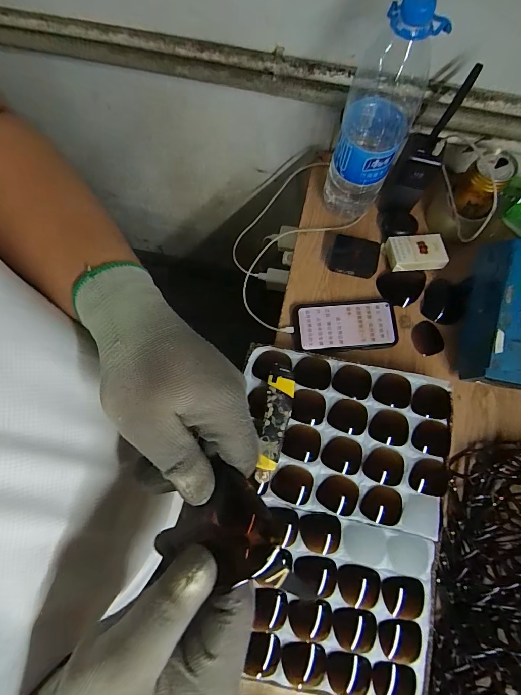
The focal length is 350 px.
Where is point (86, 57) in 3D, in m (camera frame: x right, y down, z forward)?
(-0.282, -0.470, 0.561)

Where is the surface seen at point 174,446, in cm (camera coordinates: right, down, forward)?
(-4.8, 5.5, 19.3)

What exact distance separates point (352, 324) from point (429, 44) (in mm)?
395

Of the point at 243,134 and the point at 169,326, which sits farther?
the point at 243,134

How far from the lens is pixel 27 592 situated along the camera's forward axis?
8.05 inches

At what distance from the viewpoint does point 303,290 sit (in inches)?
23.21

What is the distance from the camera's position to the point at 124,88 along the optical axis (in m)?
0.614

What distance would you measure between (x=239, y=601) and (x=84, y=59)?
2.531 ft

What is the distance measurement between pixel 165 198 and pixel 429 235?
2.265ft

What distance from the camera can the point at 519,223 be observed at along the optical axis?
631mm

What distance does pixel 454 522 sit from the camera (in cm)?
48.1

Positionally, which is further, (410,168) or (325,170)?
(325,170)

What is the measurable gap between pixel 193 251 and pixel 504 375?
96.3 cm

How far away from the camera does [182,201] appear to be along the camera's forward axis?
0.944 m

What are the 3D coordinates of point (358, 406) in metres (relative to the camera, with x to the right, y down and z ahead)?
(0.141, 0.085, 0.499)

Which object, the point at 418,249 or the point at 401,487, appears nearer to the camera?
the point at 401,487

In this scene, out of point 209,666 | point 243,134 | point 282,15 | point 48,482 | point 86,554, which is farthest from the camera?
point 243,134

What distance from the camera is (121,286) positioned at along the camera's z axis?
21.0 centimetres

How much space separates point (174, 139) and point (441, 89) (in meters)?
0.496

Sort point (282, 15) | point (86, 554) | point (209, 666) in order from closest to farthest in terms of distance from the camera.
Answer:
1. point (209, 666)
2. point (86, 554)
3. point (282, 15)

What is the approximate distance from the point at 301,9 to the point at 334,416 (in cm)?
59.8

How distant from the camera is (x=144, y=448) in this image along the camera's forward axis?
19.1 cm

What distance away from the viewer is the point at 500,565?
457mm
